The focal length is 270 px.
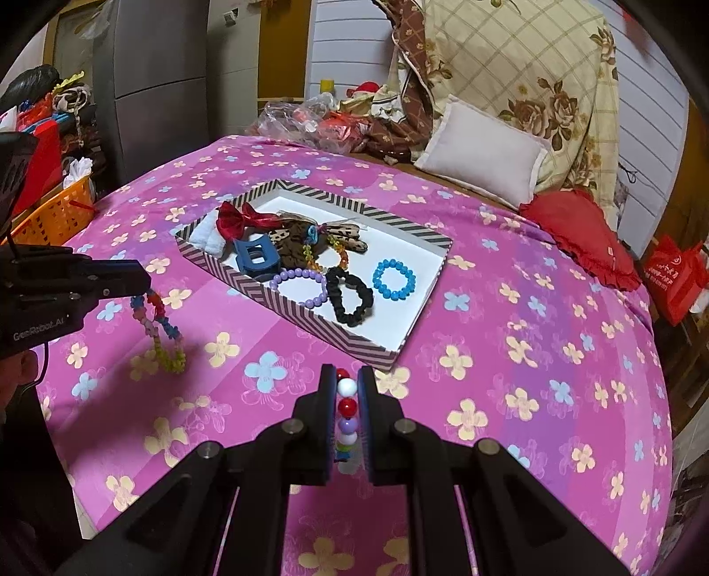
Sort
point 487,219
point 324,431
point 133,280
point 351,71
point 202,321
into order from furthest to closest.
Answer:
point 351,71 → point 487,219 → point 202,321 → point 133,280 → point 324,431

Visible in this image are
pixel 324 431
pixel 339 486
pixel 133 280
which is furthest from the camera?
pixel 339 486

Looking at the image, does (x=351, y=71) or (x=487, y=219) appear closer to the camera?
(x=487, y=219)

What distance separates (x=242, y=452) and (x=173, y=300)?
288mm

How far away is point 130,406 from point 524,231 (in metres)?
0.720

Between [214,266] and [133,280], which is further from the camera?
[214,266]

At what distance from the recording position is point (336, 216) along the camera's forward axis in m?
0.435

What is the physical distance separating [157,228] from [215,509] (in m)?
0.504

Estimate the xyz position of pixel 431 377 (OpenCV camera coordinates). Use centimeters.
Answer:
(8.8, 7.3, 24.8)

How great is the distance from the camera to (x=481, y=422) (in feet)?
0.705

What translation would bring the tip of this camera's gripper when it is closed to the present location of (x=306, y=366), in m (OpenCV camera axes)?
(-0.034, 0.023, 0.119)

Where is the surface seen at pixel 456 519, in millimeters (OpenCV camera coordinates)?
(23, 44, 38)

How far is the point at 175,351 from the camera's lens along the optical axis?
9.12 inches

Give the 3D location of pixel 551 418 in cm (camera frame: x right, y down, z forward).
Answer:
(22.9, 12.6, 21.2)

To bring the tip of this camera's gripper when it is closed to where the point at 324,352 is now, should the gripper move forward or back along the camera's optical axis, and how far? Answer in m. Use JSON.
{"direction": "forward", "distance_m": 0.131}

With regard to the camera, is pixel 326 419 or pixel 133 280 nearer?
pixel 326 419

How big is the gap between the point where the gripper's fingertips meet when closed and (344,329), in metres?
0.107

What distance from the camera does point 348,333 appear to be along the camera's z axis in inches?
9.30

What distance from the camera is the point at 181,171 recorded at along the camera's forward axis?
607 millimetres

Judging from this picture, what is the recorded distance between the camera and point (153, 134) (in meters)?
0.903

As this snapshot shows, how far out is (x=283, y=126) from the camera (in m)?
0.815

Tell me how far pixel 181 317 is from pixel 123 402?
4.75 inches

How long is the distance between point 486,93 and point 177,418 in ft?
3.897

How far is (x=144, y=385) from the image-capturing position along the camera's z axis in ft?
0.683

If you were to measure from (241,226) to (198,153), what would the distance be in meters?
0.579

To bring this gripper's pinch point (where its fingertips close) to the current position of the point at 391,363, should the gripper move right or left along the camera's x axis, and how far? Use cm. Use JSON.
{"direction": "right", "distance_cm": 4.2}

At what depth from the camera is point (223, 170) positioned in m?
0.594
